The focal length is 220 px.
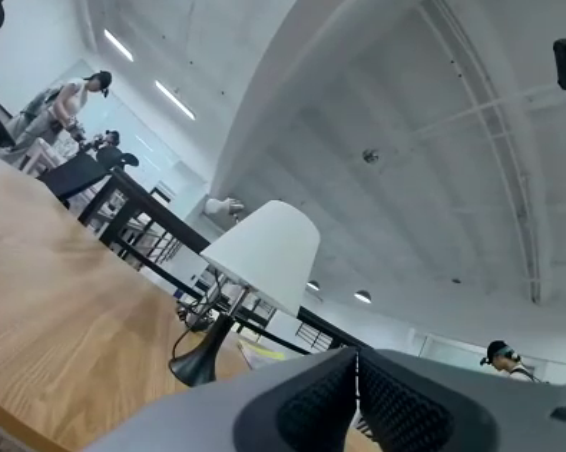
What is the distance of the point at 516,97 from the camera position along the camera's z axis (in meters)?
1.085

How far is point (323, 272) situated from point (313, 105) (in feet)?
19.289

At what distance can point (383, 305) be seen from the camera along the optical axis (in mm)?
5612

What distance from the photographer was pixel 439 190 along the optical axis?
2.677 meters

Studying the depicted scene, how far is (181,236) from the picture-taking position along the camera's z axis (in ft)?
3.388

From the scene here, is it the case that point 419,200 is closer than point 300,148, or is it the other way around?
point 419,200

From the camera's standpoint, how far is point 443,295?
14.165ft

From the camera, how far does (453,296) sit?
4092 mm

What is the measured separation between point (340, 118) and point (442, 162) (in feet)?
5.253

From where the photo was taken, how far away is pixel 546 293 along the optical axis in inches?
81.49

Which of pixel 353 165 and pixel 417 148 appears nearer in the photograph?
pixel 417 148

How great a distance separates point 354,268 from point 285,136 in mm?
4712

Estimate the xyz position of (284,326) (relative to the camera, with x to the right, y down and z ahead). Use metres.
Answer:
(-0.077, 3.599, 7.425)

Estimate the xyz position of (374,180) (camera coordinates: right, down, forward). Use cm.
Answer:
(154.6, -81.6, 349.7)

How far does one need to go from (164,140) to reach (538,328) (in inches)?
412.87

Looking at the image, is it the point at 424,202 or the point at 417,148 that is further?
the point at 424,202

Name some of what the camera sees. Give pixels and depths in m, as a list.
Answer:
- lamp [260, 259]: 0.358 m

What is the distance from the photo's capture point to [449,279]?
13.621ft
